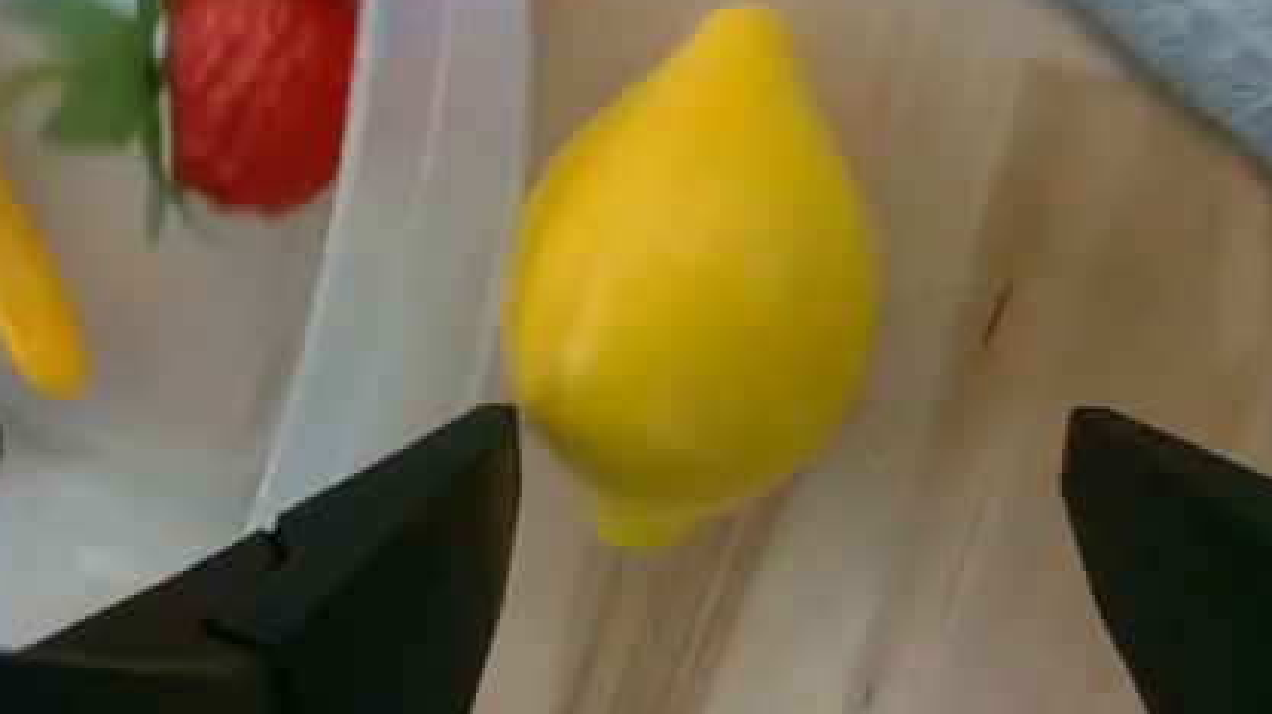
Which of the two gets the smaller horizontal pixel coordinate, the red berry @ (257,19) or the lemon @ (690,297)?
Answer: the red berry
Is pulling the lemon to the right in the photo a way to move it away from the red berry?
Answer: yes
Suppose the wrist-camera picture is spun 180 degrees. Of the red berry or the lemon, which ends up closer to the image's top?
Answer: the lemon
